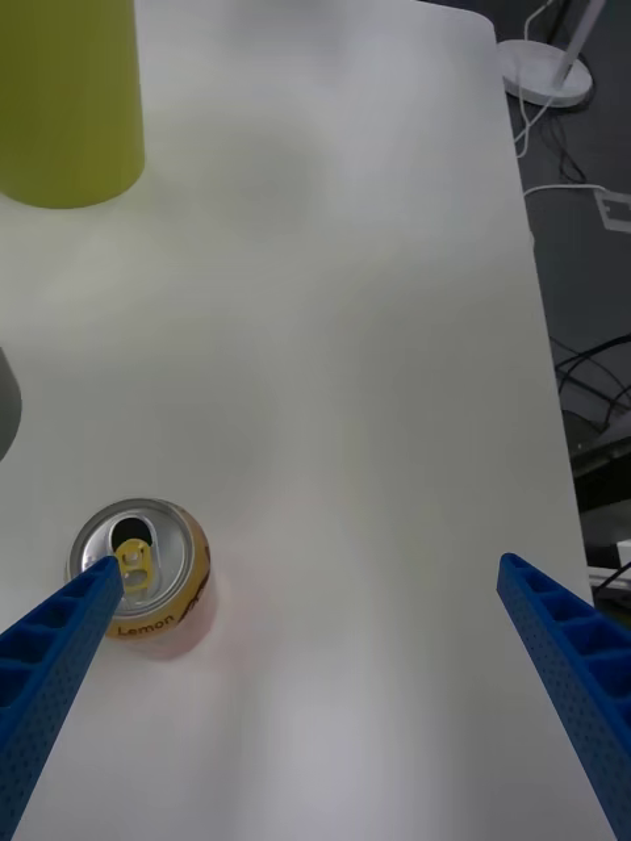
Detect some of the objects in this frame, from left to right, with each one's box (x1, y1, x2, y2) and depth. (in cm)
1. yellow-green cylindrical container: [0, 0, 145, 208]; 44.3 cm
2. white lamp base: [498, 39, 593, 108]; 218.3 cm
3. white cable: [514, 0, 556, 159]; 205.0 cm
4. black cable: [538, 112, 588, 184]; 212.3 cm
5. black cable: [555, 371, 630, 413]; 151.8 cm
6. black cable: [565, 53, 598, 113]; 227.1 cm

